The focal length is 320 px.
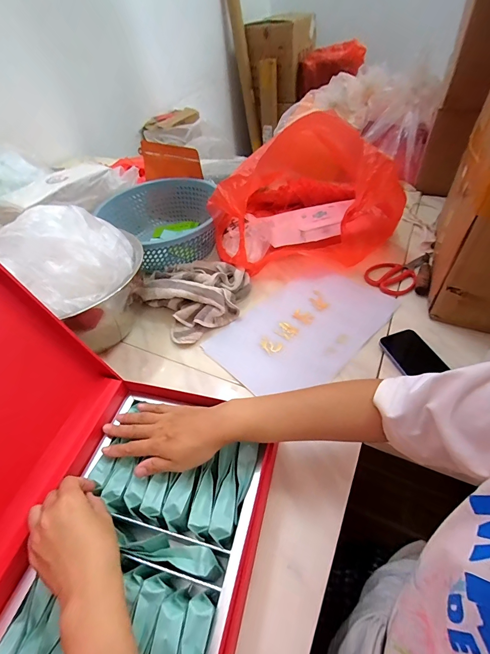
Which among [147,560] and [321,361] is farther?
[321,361]

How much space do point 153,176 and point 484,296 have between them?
843 mm

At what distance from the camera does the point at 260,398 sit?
0.389 metres

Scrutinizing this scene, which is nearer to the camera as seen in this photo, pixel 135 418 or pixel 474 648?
pixel 474 648

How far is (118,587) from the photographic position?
277 millimetres

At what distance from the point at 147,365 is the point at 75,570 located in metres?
0.343

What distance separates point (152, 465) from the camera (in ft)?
1.266

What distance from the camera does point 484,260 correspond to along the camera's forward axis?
0.490m

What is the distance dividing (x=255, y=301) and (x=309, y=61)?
206.8cm

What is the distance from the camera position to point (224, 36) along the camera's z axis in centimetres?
196.9

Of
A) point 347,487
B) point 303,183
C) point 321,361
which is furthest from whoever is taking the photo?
point 303,183

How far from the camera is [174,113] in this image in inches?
69.95

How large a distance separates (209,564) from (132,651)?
0.099 m

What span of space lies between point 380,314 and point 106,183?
716 mm

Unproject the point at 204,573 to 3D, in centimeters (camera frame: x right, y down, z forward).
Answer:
(-4.2, 25.2, 32.9)

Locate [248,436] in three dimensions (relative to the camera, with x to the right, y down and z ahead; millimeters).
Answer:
(4, 126, 371)

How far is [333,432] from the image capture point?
37.1cm

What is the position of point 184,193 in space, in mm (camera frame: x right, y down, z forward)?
(-162, -356, 859)

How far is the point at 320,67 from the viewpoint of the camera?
1959 mm

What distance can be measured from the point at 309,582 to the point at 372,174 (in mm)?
657

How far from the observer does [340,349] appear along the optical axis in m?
0.576

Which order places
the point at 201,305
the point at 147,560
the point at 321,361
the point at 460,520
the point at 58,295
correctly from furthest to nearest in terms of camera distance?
the point at 201,305 → the point at 321,361 → the point at 58,295 → the point at 147,560 → the point at 460,520

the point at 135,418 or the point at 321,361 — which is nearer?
the point at 135,418
